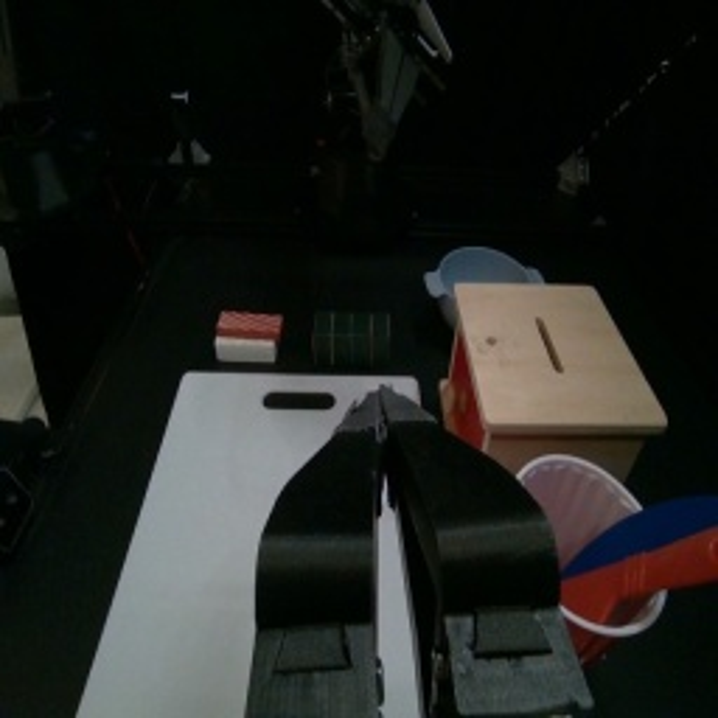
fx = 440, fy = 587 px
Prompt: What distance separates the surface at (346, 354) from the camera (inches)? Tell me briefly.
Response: Looks like 20 inches.

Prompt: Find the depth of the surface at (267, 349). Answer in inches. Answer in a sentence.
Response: The depth is 20 inches.

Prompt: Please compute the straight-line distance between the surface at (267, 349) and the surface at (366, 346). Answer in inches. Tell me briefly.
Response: Close to 5 inches.

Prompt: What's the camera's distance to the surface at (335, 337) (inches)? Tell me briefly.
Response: Estimated at 20 inches.

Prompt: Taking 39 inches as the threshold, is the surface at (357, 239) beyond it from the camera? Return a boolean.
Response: false

